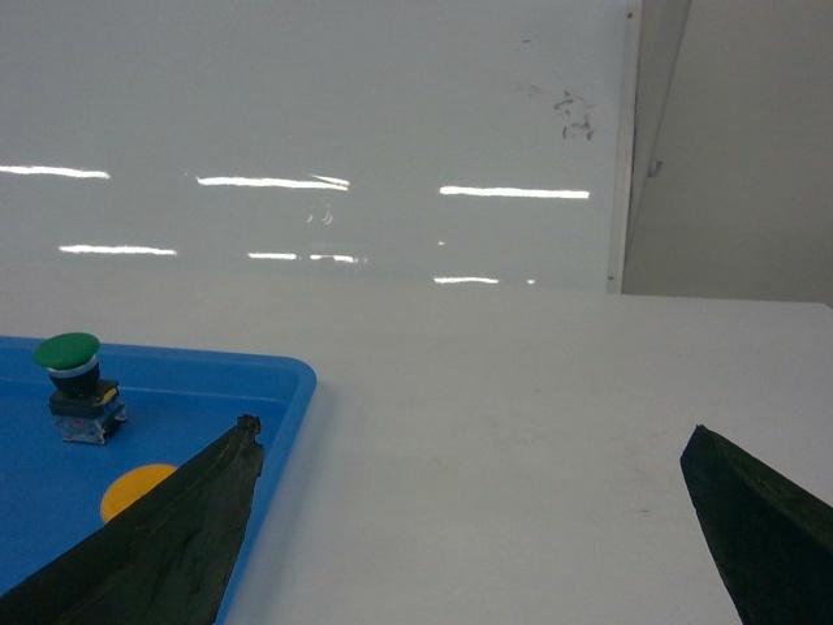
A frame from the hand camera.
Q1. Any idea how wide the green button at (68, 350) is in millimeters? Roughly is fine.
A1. 38 mm.

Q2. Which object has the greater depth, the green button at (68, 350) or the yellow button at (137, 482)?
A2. The green button.

